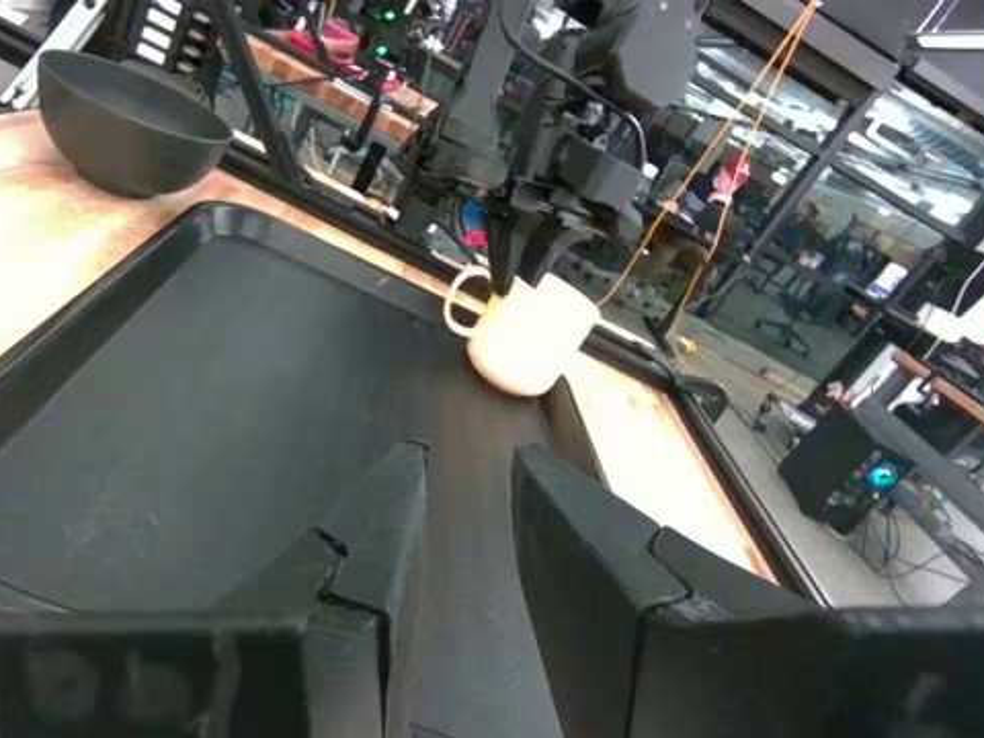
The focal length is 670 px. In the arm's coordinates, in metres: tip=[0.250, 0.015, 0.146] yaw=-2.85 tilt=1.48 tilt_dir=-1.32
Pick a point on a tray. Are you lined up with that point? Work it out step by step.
Tray: at (132, 460)
Going straight down, the gripper lands: below the picture
Error right in the picture: about -0.083 m
Error up in the picture: about 0.167 m
Picture right, in the arm's axes = (cos(yaw), sin(yaw)) = (cos(-2.85), sin(-2.85)) = (-0.958, -0.287)
Picture up, in the arm's axes = (-sin(yaw), cos(yaw)) = (0.287, -0.958)
Move = error right * picture right + error up * picture up = -0.083 * (-0.958, -0.287) + 0.167 * (0.287, -0.958) = (0.127, -0.136) m
Goal = tip + move = (0.250, 0.015) + (0.127, -0.136) = (0.377, -0.121) m
Length of the move = sqrt(0.127^2 + (-0.136)^2) = 0.186 m
Lined up (within 0.02 m)? 0.186 >= 0.02, so no
